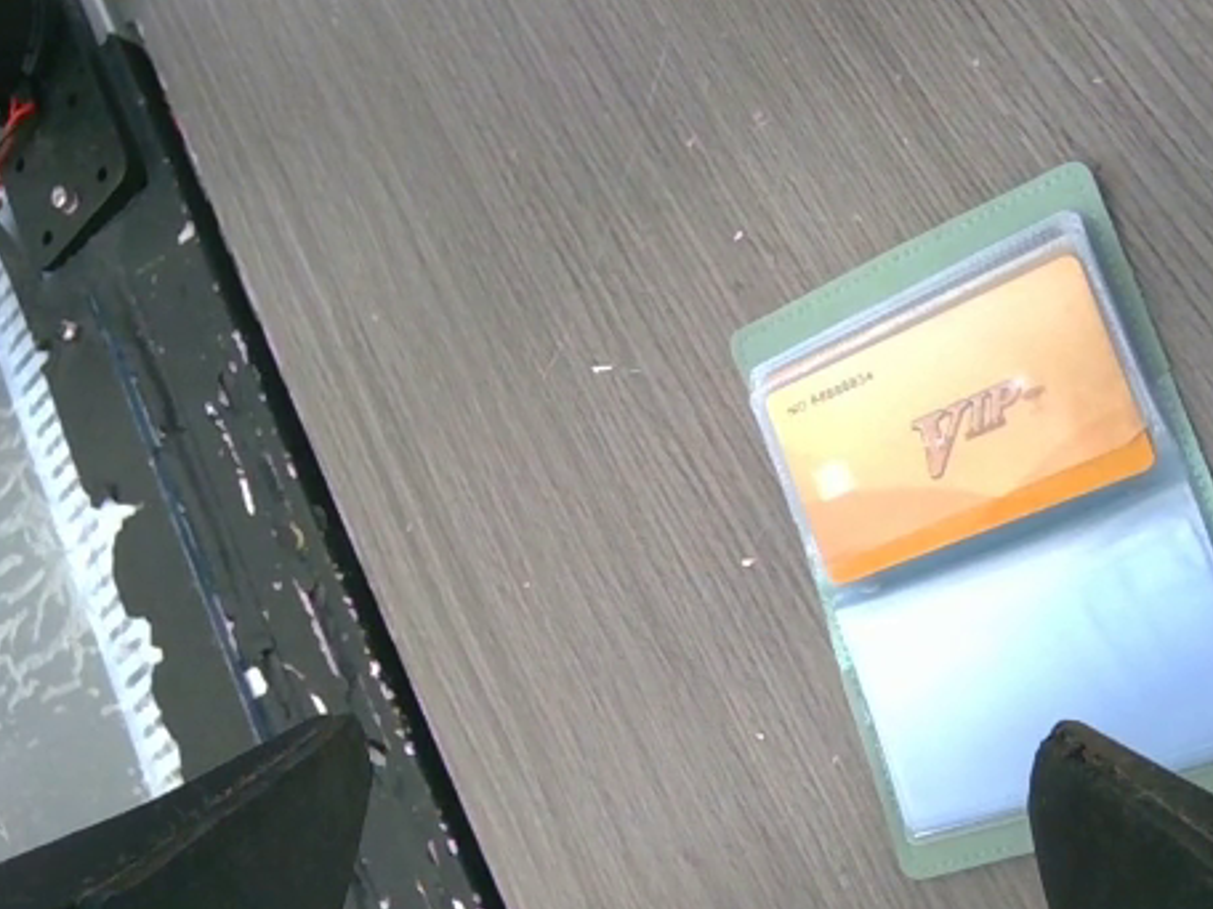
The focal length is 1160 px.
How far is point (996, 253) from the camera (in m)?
0.285
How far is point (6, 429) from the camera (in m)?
0.491
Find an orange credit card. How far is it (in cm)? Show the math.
Position in the image: (956, 421)
Edges: (795, 480), (1117, 356)
Apparent span = √((1117 - 795)² + (480 - 356)²) = 345 px
Actual span ≈ 8.4 cm
Depth = focal length · actual span / apparent span = 1160 · 8.4 / 345 = 28.2 cm
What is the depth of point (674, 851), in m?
0.338
